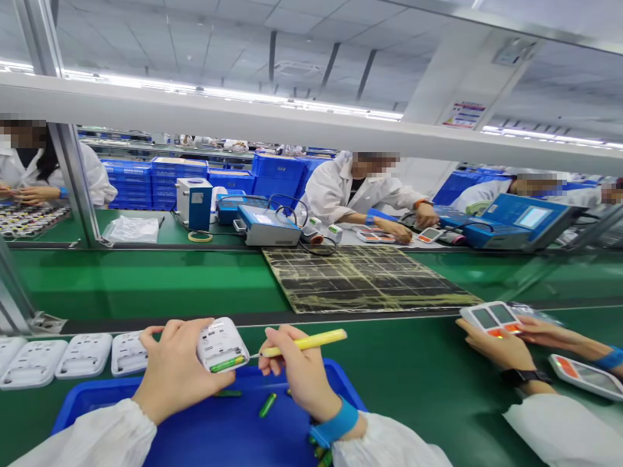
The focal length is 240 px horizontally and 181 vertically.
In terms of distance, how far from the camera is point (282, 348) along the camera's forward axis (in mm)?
295

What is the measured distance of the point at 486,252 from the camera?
1475mm

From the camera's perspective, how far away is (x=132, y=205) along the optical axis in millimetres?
2470

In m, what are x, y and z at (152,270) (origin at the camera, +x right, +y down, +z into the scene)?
(-0.498, 0.163, 0.668)

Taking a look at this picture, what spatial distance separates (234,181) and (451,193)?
3633mm

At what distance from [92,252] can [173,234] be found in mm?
273

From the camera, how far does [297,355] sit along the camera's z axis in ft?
0.971

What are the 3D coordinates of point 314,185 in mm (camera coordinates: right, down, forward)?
(6, -305, 1206)

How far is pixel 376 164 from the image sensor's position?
117.4 cm

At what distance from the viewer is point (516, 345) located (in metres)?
0.613

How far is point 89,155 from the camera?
0.769 m

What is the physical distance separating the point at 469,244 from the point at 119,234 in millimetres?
1495

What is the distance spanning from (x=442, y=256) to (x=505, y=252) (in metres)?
0.243

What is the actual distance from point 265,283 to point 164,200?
8.312ft

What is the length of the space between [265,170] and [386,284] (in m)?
2.330

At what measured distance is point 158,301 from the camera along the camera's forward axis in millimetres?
727

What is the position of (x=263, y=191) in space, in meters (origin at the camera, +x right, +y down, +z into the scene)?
(-0.562, -0.665, 2.841)

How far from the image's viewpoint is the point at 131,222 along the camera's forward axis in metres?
0.750
